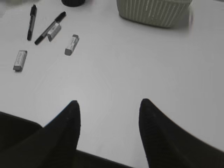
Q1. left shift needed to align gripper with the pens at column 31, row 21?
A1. Yes

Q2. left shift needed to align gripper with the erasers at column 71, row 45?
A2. Yes

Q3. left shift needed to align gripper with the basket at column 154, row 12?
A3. No

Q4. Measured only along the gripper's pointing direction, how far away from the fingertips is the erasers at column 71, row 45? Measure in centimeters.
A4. 31.3 cm

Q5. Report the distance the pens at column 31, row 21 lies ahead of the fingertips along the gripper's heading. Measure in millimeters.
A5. 382 mm

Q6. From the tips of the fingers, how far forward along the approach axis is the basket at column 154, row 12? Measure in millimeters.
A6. 365 mm

